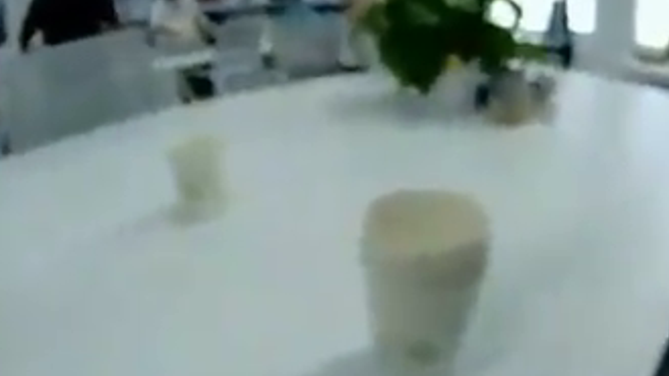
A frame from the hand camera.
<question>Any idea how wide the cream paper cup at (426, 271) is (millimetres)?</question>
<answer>~63 millimetres</answer>
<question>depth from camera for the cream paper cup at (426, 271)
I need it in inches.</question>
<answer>~8.2 inches</answer>
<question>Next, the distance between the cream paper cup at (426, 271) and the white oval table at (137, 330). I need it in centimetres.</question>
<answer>~23.0 centimetres</answer>
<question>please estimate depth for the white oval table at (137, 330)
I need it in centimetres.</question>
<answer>~31.2 centimetres</answer>
